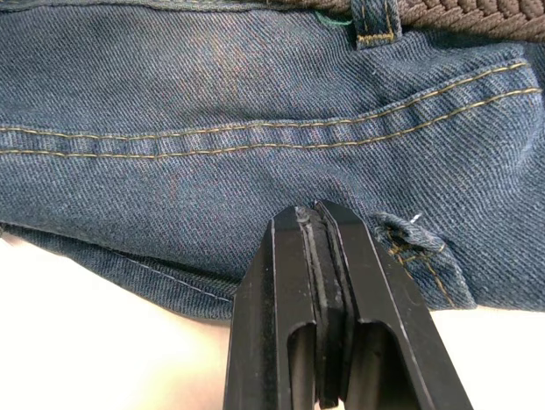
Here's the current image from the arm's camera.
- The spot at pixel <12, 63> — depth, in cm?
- 11.6cm
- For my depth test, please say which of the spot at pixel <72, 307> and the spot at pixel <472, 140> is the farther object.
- The spot at pixel <72, 307>
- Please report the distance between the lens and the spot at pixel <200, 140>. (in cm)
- 10.6cm
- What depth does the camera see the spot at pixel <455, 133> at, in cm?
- 8.8cm
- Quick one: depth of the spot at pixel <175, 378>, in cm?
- 11.5cm
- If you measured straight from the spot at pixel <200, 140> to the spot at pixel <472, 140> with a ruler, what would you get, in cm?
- 7.6cm
